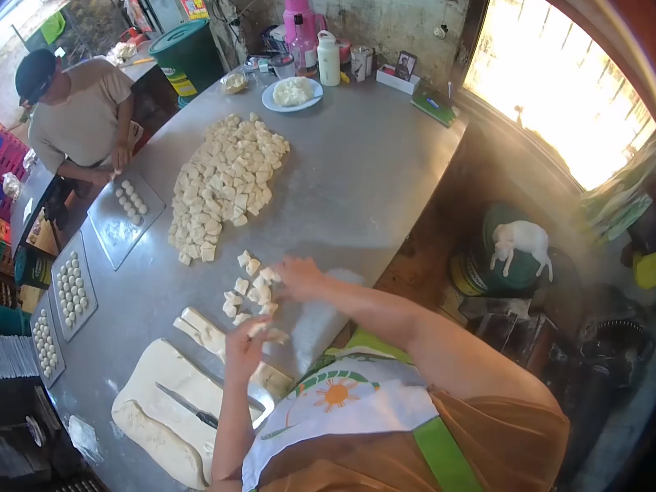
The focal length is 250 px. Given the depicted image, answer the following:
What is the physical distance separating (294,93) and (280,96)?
59 millimetres

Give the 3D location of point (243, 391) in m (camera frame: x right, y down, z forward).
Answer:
(-0.145, 0.260, 0.377)

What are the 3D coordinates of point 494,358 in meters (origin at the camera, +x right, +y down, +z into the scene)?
(0.206, 0.133, 0.234)

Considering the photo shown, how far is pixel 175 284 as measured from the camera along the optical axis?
68.8 cm

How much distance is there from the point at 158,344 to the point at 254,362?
42.6 centimetres

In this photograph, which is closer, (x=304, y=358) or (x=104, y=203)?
(x=304, y=358)

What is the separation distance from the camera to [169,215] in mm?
763

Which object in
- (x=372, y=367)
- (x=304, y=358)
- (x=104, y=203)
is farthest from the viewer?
(x=104, y=203)

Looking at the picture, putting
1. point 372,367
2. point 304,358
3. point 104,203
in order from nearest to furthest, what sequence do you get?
point 372,367 < point 304,358 < point 104,203

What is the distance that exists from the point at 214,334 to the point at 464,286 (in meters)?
1.288

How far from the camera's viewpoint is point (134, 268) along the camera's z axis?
695 millimetres

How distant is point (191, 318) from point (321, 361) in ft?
1.353

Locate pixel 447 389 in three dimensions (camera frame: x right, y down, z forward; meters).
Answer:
(0.140, 0.159, 0.229)

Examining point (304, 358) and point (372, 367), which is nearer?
point (372, 367)

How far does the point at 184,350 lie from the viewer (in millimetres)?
602

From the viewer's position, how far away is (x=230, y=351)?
395 millimetres

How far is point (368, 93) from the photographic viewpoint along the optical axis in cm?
93.9

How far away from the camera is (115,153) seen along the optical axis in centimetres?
72.1

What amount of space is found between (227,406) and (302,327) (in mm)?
313

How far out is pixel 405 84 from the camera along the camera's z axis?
0.920 meters

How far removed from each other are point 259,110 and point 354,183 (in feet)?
1.691

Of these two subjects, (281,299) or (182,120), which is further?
(182,120)

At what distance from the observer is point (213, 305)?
0.661m
